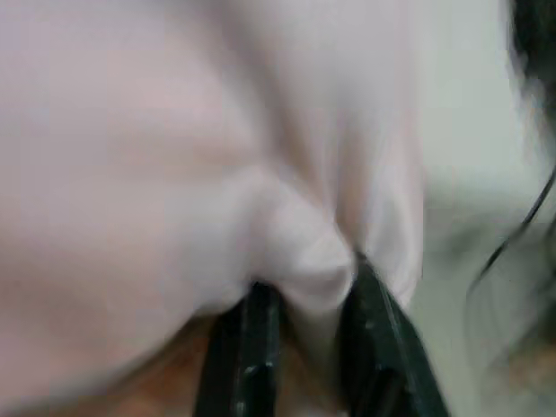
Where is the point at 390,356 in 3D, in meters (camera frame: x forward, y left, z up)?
(0.067, -0.020, -0.027)

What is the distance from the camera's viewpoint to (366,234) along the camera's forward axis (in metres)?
0.088

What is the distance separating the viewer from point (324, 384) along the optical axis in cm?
8.0

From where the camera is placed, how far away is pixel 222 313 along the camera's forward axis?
6.9 cm

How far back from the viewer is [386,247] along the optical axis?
9.1 cm

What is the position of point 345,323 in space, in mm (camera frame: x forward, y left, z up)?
(76, -14, -24)

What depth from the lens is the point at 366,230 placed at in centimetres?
8.7

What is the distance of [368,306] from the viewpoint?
2.80 inches

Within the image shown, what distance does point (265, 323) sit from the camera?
2.66 inches

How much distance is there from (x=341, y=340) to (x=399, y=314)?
1.4 centimetres

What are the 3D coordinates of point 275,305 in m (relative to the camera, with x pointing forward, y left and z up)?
(0.071, 0.000, -0.018)

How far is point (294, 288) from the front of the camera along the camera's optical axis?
0.073 m

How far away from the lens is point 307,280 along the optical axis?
74 millimetres
